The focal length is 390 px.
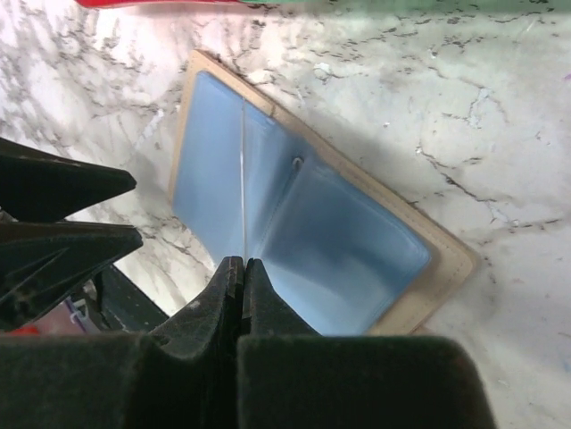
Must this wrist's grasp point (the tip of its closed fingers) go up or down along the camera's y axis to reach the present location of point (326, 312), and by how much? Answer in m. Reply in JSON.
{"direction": "down", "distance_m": 0.026}

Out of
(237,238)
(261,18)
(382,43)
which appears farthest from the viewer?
(237,238)

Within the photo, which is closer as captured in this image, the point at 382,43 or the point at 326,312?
the point at 382,43

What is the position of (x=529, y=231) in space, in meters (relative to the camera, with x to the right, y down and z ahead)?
(0.075, 0.005, 0.123)

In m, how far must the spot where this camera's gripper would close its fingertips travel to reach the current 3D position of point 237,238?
0.07

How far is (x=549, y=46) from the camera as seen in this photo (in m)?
0.11

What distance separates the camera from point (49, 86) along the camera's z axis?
13.24 inches

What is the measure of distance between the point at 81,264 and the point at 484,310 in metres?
0.19

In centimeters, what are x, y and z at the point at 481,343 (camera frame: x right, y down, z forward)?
(7.1, 4.7, 14.4)

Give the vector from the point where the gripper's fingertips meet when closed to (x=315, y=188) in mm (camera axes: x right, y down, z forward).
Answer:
(28, -31, 20)

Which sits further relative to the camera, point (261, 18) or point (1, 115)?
point (1, 115)

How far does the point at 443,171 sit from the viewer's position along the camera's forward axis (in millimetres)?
134

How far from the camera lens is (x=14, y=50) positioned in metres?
0.37

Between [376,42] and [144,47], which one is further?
[144,47]

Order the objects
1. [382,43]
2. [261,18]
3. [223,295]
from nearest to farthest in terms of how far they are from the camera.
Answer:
[223,295]
[382,43]
[261,18]

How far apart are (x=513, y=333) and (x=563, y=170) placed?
5.8 centimetres

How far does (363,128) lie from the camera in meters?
0.15

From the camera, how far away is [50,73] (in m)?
0.33

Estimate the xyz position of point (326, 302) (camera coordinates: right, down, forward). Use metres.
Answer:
(0.019, 0.041, 0.181)

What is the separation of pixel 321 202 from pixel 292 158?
2.3 cm

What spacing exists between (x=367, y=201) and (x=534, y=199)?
0.181ft

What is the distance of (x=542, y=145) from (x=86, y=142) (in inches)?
12.60

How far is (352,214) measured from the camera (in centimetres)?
16.0

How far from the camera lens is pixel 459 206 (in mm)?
134

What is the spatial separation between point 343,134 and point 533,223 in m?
0.07

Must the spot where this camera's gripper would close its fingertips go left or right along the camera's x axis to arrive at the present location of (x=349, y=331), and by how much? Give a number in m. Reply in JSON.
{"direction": "right", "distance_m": 0.044}

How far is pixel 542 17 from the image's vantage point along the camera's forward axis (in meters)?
0.10
